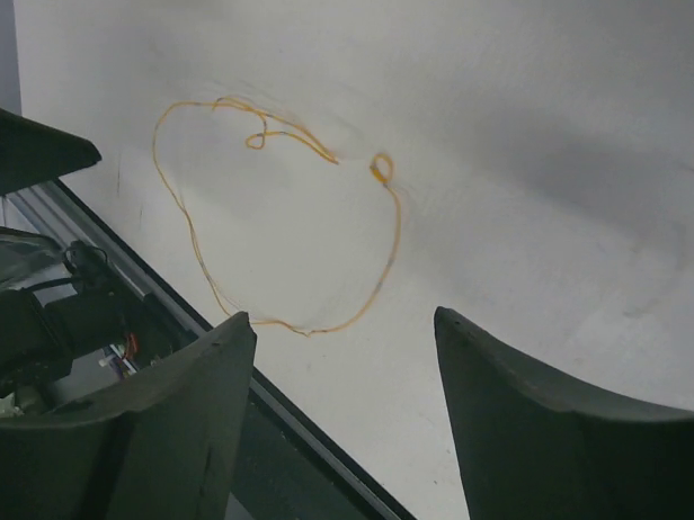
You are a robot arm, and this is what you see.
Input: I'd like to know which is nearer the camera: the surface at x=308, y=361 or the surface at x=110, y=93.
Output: surface at x=308, y=361
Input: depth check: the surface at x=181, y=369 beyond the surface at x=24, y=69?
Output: Nope.
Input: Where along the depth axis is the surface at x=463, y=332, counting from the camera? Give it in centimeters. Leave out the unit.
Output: 11.7
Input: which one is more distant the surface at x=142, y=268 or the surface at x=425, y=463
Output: surface at x=142, y=268
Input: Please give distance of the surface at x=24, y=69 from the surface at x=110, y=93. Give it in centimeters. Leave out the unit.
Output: 16.8
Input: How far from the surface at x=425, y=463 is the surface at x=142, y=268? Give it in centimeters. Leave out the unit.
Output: 32.1
